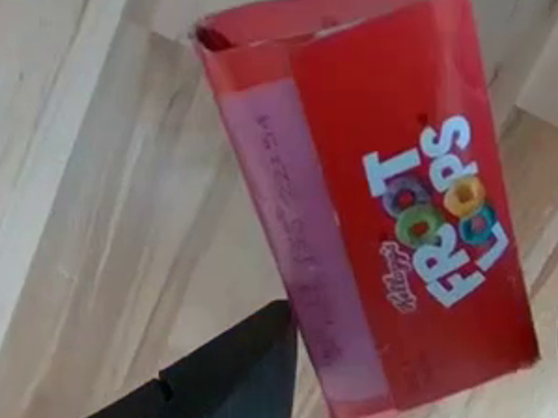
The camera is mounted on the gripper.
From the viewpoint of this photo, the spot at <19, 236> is 23 cm away.
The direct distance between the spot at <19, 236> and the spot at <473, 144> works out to 18 cm.
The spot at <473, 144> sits 9 cm from the camera.
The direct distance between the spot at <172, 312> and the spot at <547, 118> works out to 16 cm.
